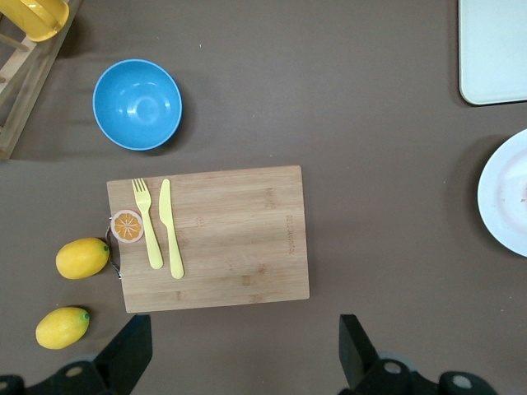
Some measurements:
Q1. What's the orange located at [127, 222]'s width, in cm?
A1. 5.5 centimetres

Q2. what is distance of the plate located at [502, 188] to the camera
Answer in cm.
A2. 54.9 centimetres

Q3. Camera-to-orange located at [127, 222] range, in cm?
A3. 54.3 centimetres

